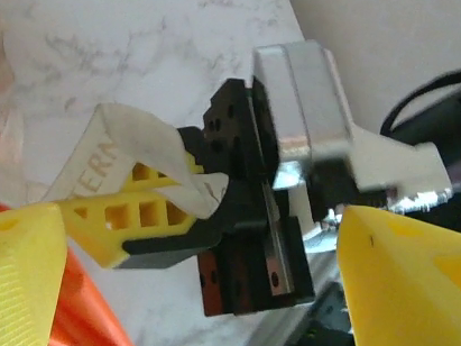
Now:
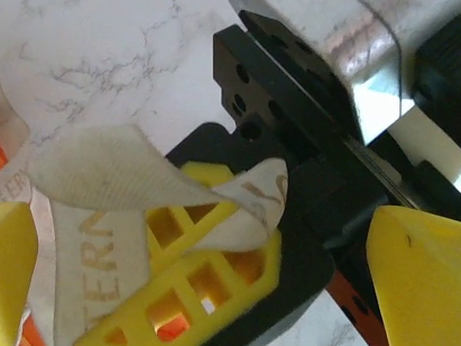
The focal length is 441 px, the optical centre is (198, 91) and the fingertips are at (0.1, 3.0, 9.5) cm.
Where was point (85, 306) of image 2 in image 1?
[75, 185]
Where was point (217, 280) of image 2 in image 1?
[153, 213]
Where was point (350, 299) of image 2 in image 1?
[210, 272]
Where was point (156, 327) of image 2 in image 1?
[107, 219]
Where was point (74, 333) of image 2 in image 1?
[59, 195]
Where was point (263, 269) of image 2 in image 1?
[182, 221]
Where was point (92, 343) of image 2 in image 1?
[66, 206]
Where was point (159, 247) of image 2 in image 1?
[132, 179]
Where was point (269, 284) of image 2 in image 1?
[181, 230]
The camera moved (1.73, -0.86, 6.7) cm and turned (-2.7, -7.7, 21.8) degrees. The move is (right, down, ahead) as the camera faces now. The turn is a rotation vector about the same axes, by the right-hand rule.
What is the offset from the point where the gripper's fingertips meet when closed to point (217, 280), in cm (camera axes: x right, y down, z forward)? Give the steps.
In image 1: (153, 213)
Lens distortion: small
With the camera's turn undone = (153, 213) rotated by (2.7, 7.7, -21.8) degrees = (255, 188)
Disparity in y = 188 - 280 = -92 px
Pixels from centre = 188 - 91 = 97 px
Depth = (focal length * move down - pixels from centre * move ahead) / disparity = (441 * (-0.86) - 97 * 6.7) / (-92) = (-379.26 - 649.9) / (-92) = -1029.16 / (-92) = 11.2 cm
Right of the camera = (x - centre x) * depth / focal length = (217 - 198) * 11.2 / 441 = 0.5 cm
Down from the camera = (y - centre y) * depth / focal length = (280 - 91) * 11.2 / 441 = 4.8 cm
Offset = (right, down, depth) - fingertips = (0.5, 4.8, 11.2) - (0.1, 3.0, 9.5) = (0.4, 1.8, 1.7) cm
Between the fingers? no
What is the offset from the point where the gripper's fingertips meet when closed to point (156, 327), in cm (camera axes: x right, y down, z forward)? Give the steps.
In image 1: (107, 219)
Lens distortion: small
With the camera's turn undone = (107, 219) rotated by (2.7, 7.7, -21.8) degrees = (215, 209)
Disparity in y = 209 - 327 = -118 px
Pixels from centre = 209 - 91 = 118 px
Depth = (focal length * move down - pixels from centre * move ahead) / disparity = (441 * (-0.86) - 118 * 6.7) / (-118) = (-379.26 - 790.6) / (-118) = -1169.86 / (-118) = 9.9 cm
Right of the camera = (x - centre x) * depth / focal length = (156 - 198) * 9.9 / 441 = -0.9 cm
Down from the camera = (y - centre y) * depth / focal length = (327 - 91) * 9.9 / 441 = 5.3 cm
Offset = (right, down, depth) - fingertips = (-0.9, 5.3, 9.9) - (0.1, 3.0, 9.5) = (-1.0, 2.3, 0.4) cm
Between the fingers? no
